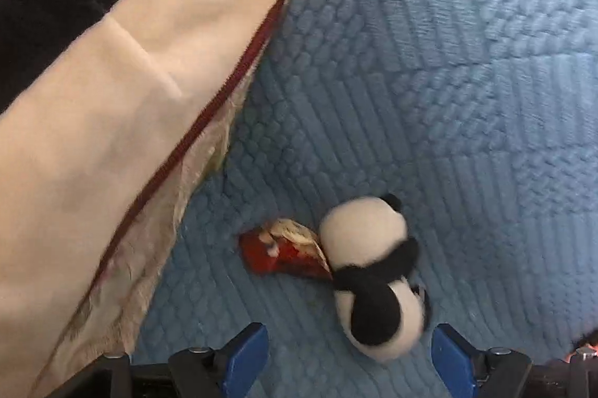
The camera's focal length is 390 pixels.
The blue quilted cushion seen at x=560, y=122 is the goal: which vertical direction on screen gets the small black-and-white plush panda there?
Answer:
up
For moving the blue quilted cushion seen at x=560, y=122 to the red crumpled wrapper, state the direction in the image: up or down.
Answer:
down
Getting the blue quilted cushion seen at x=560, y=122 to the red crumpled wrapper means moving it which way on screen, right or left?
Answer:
left
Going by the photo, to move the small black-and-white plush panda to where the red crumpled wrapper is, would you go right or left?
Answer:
left
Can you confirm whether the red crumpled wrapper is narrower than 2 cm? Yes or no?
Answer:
No.
